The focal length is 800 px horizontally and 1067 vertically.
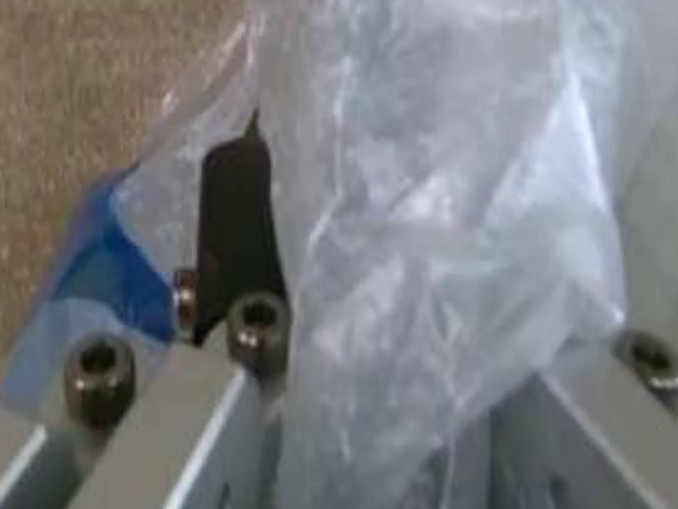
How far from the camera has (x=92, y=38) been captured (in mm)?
390

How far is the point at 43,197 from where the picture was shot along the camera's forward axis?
35.2 centimetres

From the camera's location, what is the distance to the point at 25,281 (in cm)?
33.6

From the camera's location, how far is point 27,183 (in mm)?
352

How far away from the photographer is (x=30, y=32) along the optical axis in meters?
0.379
